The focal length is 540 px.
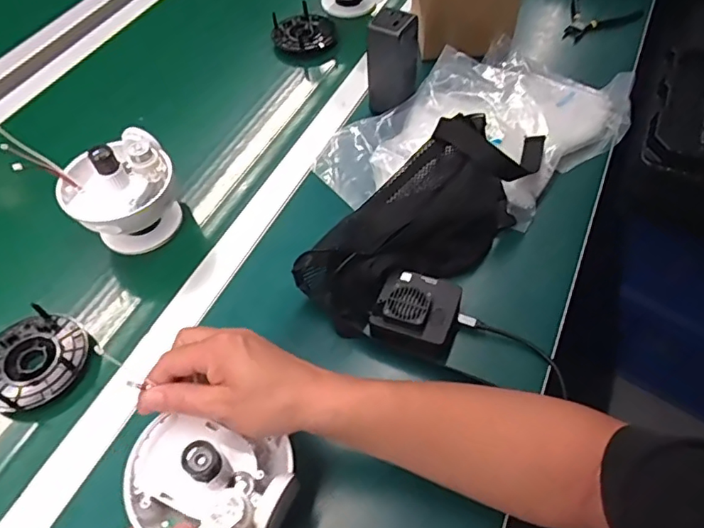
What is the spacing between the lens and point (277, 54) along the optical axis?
80.9cm

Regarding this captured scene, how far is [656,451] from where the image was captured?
348mm

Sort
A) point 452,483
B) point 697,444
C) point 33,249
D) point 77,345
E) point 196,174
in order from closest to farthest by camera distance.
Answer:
1. point 697,444
2. point 452,483
3. point 77,345
4. point 196,174
5. point 33,249

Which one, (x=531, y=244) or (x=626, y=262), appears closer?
(x=531, y=244)

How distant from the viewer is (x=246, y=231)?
2.105 feet

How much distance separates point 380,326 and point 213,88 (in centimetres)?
49.6

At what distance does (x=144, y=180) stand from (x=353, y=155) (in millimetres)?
236

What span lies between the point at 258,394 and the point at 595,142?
51.4 centimetres

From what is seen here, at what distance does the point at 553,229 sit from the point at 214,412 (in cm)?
39.5

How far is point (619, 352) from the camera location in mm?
1108

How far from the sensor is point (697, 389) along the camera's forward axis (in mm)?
1079

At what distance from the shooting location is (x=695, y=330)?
38.30 inches

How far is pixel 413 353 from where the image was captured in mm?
507

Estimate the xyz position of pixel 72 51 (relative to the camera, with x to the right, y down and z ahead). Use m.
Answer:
(-0.430, -0.329, 0.865)

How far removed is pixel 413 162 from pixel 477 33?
26.3cm

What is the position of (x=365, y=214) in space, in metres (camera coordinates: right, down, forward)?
(0.014, -0.051, 0.552)

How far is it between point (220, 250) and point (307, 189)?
12.5cm

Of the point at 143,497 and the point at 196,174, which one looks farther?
the point at 196,174

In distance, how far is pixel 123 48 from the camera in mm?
862

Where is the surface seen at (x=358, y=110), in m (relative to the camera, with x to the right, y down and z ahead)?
(0.009, -0.204, 0.719)

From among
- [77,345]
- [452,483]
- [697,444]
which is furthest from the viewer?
[77,345]

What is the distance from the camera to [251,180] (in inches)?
27.21
